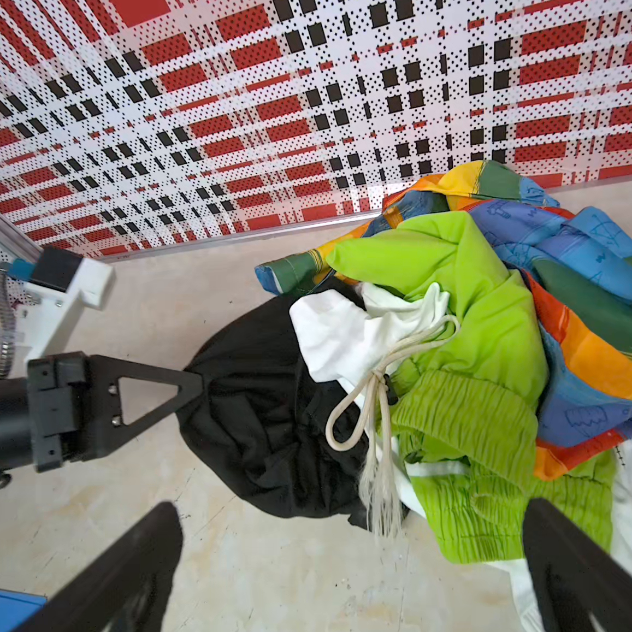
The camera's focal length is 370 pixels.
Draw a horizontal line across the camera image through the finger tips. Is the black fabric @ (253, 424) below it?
no
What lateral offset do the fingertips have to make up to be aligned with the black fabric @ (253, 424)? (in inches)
left: 3.3 inches
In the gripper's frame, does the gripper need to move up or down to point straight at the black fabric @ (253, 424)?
down
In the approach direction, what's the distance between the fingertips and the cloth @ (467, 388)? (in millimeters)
approximately 133 millimeters
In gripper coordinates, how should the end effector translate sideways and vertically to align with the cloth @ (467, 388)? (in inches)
right: 3.0 inches; down: 2.4 inches
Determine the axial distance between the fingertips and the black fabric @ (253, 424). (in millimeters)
approximately 175 millimeters
